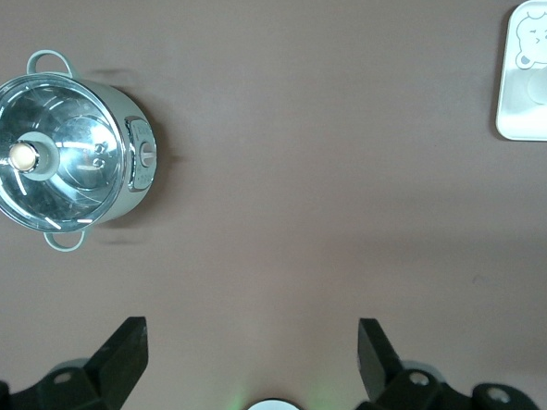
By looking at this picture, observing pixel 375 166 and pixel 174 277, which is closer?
pixel 375 166

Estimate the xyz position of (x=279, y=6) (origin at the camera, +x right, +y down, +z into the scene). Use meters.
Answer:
(0.010, -0.337, 0.604)

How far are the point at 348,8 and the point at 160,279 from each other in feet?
1.96

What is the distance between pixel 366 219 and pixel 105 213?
1.449 feet

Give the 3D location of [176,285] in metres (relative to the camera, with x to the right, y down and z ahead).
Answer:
(-0.189, 0.157, 0.700)

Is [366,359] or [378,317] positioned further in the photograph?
[378,317]

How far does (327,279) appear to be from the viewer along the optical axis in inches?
26.56

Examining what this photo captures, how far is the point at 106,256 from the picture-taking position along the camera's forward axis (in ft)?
2.30

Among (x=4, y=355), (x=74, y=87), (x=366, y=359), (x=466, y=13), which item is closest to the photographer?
(x=366, y=359)

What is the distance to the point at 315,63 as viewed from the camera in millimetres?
614

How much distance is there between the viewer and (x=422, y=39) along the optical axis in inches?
23.42

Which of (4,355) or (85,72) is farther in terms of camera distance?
(4,355)

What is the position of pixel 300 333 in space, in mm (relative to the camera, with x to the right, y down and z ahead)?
(52, 250, 697)

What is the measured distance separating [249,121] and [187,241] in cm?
25.3

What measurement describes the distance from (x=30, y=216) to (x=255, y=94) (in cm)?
42.0

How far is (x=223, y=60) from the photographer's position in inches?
24.60

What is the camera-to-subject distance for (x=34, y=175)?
0.50 metres

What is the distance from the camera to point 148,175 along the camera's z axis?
1.970ft

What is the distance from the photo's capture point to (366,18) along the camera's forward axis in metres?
0.60

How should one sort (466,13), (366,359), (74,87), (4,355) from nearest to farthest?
(366,359) < (74,87) < (466,13) < (4,355)

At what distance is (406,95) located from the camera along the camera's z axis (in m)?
0.61

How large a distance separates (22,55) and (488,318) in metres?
0.99

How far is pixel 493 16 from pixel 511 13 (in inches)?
1.07
